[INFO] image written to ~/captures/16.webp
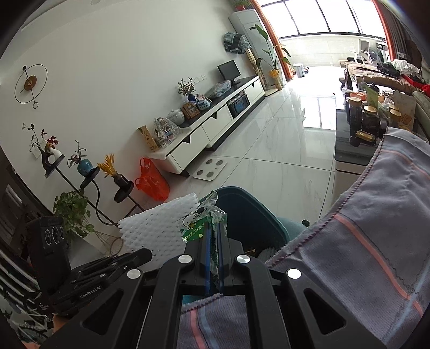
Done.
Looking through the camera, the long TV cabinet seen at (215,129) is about 66.5 in away.
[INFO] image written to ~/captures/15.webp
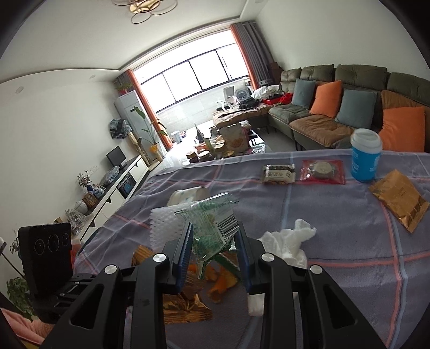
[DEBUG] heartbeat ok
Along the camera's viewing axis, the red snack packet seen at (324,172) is 9.2 in out.
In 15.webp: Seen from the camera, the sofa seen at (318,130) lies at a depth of 40.0 in.
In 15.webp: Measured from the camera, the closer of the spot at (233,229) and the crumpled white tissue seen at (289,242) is the spot at (233,229).
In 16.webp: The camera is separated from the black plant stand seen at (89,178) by 39.6 in.
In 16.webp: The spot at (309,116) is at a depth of 58.8 in.
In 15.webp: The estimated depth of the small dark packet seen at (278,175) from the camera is 10.8 in.
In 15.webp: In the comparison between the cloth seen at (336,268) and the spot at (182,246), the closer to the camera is the spot at (182,246).
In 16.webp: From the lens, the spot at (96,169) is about 41.3 in away.
